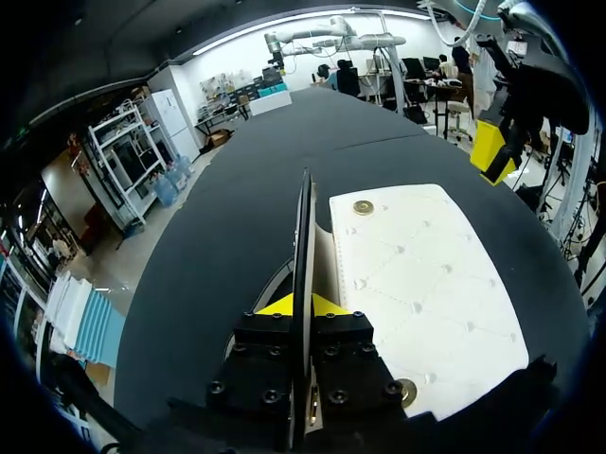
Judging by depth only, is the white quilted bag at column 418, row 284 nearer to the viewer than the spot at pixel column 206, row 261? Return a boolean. true
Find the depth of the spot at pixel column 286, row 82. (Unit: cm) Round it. approximately 431 centimetres
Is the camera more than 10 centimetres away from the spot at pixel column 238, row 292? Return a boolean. true
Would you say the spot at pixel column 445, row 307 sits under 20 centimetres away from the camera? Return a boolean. true
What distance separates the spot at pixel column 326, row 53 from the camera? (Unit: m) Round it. approximately 3.43 metres
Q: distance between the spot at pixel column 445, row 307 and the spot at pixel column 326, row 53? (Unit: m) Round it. approximately 5.32 metres
